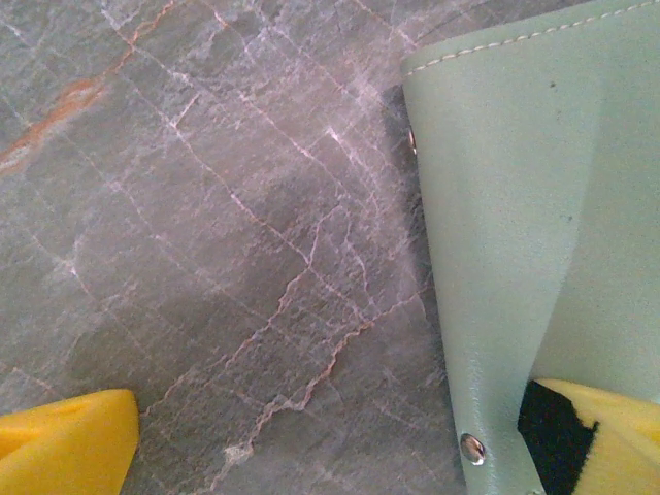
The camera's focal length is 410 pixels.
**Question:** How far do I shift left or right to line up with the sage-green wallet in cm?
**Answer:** Right: 4.0 centimeters.

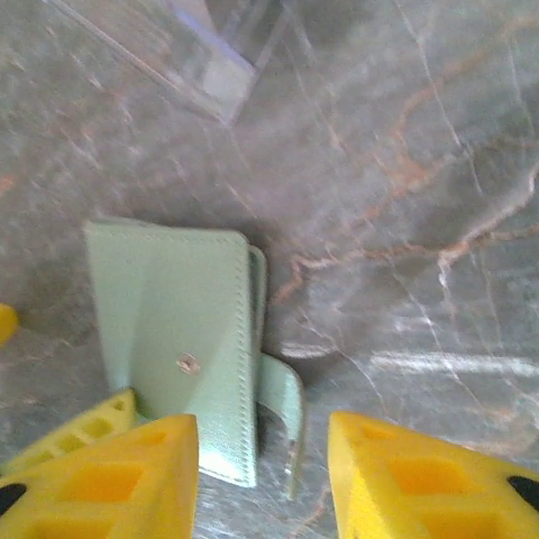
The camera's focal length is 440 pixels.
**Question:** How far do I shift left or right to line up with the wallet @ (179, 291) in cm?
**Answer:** Left: 3.1 centimeters.

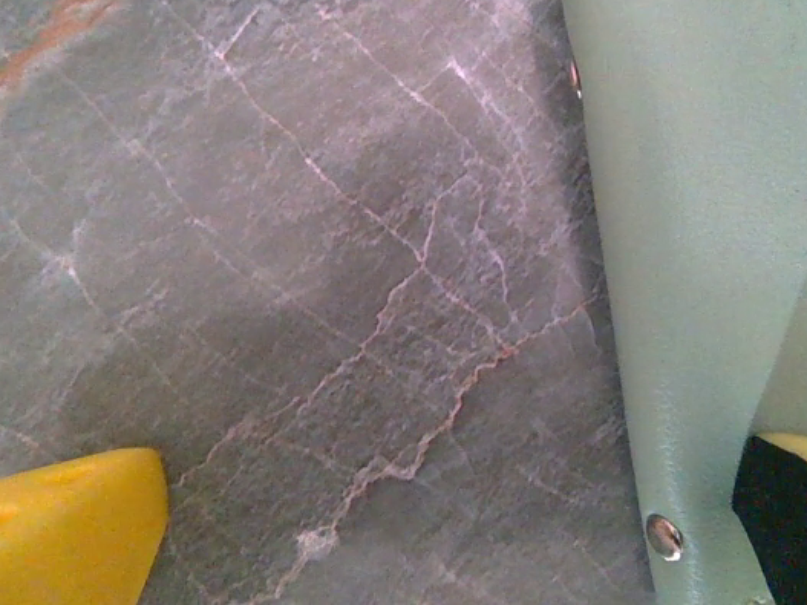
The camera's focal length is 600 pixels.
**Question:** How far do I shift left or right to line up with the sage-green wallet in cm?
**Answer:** Right: 4.0 centimeters.

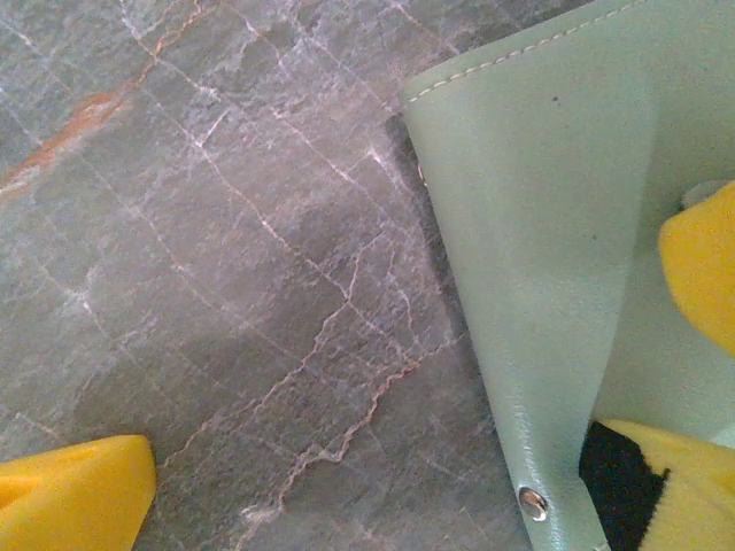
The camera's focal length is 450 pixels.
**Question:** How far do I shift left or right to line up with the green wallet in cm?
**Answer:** Right: 3.5 centimeters.

